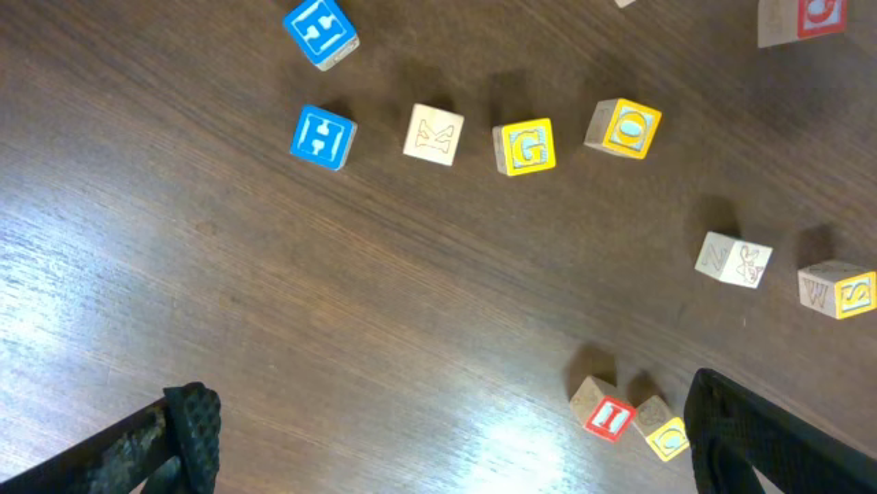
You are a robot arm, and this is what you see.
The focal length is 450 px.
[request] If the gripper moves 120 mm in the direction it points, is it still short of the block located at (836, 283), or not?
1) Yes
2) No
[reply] 1) Yes
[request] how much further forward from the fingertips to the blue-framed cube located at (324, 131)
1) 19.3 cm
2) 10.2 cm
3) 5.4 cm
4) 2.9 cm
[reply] 1) 19.3 cm
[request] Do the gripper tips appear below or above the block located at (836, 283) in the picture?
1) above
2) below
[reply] 2) below
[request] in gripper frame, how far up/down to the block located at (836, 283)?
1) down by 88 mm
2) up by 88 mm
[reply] 1) down by 88 mm
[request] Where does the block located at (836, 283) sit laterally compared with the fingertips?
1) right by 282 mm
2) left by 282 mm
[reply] 1) right by 282 mm
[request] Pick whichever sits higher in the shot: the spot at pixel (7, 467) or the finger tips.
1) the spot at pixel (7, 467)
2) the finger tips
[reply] 2) the finger tips
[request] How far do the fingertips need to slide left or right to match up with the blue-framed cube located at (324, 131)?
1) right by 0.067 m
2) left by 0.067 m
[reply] 2) left by 0.067 m
